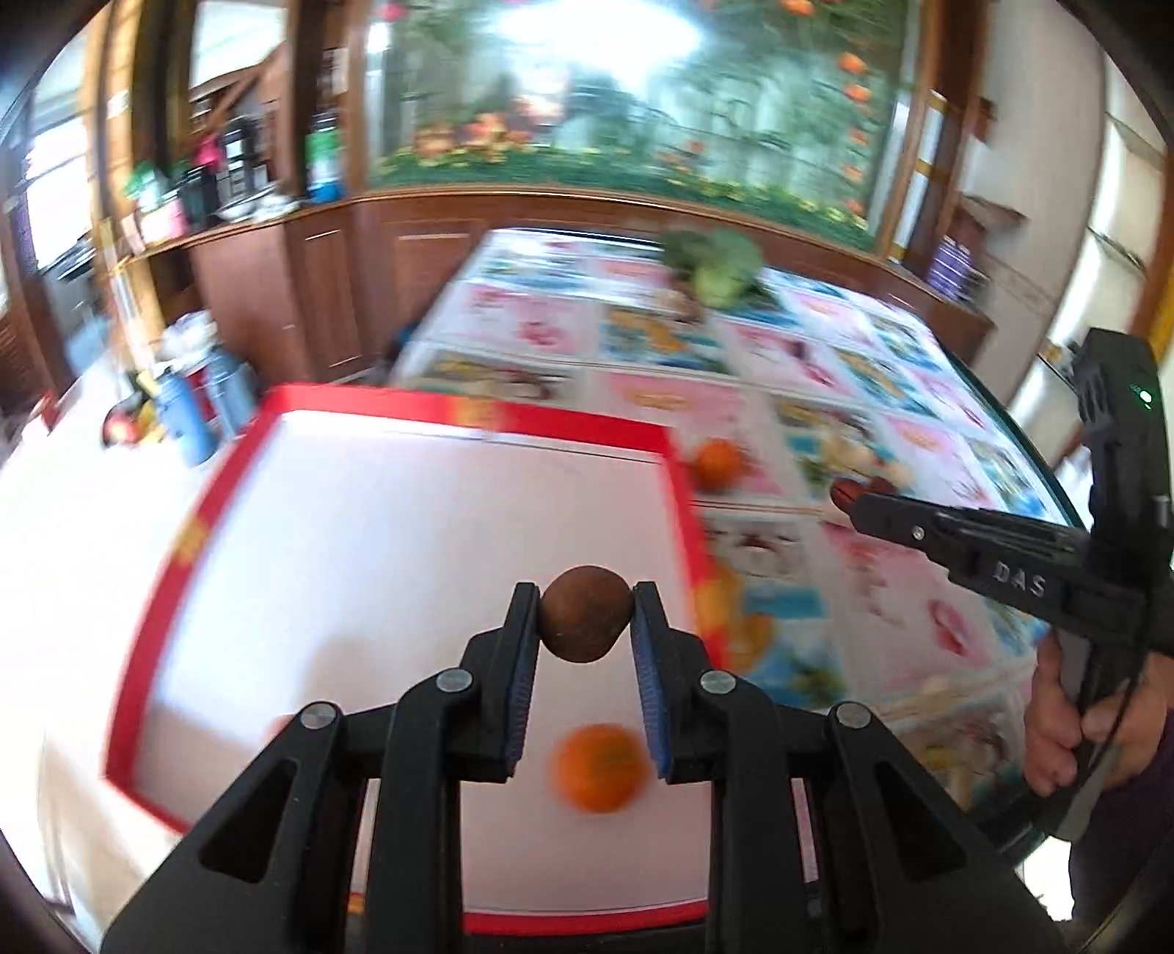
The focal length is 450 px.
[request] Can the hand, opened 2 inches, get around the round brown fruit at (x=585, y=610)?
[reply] yes
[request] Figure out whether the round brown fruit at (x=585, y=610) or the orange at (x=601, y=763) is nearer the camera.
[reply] round brown fruit
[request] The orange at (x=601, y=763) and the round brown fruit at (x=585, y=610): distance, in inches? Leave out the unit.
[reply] 3
